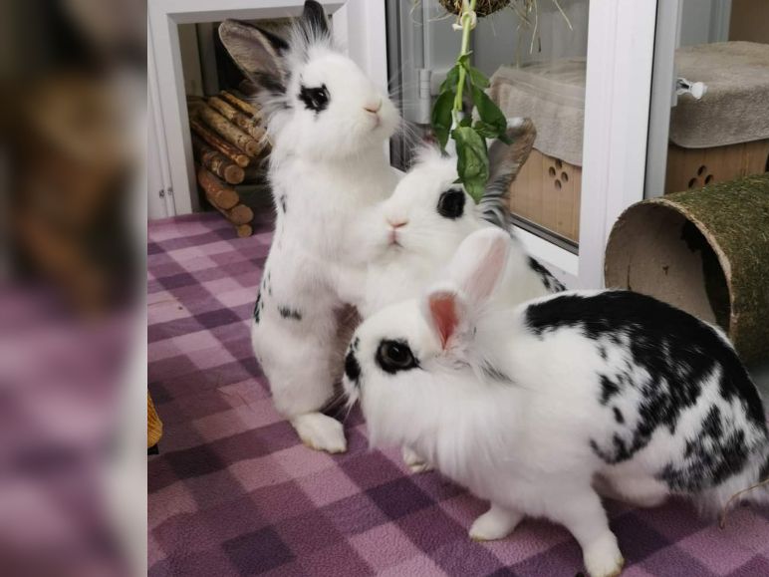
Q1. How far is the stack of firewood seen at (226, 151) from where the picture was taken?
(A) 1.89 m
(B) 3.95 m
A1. A

